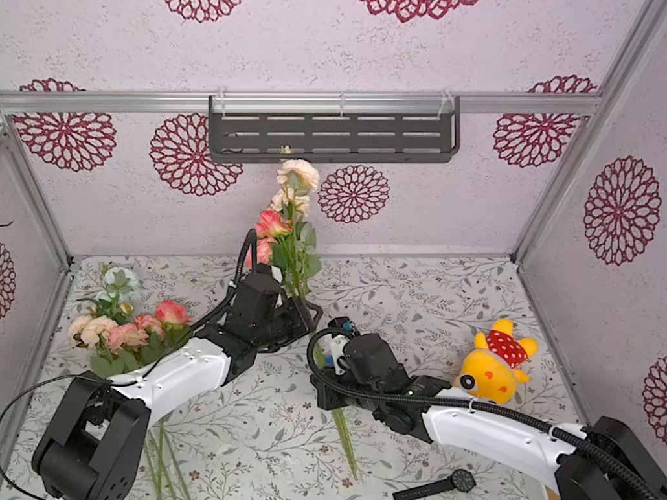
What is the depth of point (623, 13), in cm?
84.4
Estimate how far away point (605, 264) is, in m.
0.98
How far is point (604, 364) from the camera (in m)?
0.99
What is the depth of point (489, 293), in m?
1.17
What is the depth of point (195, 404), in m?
0.98
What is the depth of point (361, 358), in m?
0.68
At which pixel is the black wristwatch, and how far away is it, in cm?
(462, 480), 87.3 cm
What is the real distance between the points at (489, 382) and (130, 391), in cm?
70.8
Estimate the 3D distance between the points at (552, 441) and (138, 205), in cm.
97.7
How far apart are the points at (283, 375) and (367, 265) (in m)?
0.39
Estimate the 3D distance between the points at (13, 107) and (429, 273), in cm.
98.5
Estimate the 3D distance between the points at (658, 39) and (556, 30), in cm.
16.5
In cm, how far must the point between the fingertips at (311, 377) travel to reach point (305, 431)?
12.5
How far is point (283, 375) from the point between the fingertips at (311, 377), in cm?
14.9
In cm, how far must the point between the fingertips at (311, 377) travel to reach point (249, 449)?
18.6
